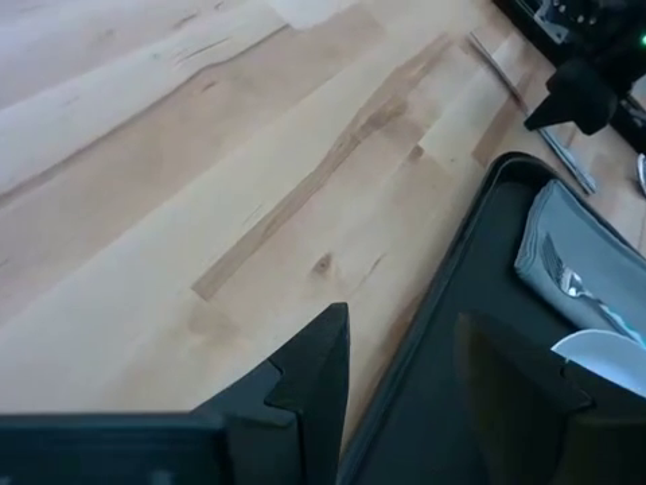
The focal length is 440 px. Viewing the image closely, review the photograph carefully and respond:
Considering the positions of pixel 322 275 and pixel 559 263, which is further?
pixel 559 263

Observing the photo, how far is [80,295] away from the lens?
221mm

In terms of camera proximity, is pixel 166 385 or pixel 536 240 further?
pixel 536 240

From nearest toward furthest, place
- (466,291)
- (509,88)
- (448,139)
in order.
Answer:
(466,291)
(448,139)
(509,88)

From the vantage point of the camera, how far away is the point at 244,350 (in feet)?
0.791

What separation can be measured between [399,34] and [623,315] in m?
0.348

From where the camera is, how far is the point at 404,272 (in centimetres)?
30.8

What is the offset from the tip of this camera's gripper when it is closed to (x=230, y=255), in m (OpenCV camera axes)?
(-0.074, -0.013, 0.153)

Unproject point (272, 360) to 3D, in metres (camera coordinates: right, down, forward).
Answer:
(-0.008, 0.020, 0.075)

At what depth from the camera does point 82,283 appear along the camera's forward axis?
22.4 centimetres

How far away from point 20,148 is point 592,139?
0.576m

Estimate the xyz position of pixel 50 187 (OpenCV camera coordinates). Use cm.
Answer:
(-13.9, -2.8, 23.7)

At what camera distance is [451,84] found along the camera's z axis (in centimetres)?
43.3

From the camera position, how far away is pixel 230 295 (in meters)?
0.251

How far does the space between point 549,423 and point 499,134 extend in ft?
1.398

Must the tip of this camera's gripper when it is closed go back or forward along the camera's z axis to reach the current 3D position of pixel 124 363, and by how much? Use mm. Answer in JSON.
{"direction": "forward", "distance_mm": 109}

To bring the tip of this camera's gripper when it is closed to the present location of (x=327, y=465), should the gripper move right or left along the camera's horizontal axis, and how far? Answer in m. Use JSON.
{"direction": "left", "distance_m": 0.020}

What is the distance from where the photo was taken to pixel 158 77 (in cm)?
29.2

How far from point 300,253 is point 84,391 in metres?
0.134

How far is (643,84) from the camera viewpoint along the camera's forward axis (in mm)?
665

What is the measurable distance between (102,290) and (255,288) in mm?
77

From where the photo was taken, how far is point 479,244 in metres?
0.348

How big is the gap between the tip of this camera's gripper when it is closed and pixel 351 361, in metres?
0.164

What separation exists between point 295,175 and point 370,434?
0.171 m

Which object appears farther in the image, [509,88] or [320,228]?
[509,88]

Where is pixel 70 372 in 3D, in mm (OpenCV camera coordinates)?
(-114, 59, 207)

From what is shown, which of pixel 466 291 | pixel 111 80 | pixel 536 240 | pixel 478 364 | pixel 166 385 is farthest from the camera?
pixel 536 240
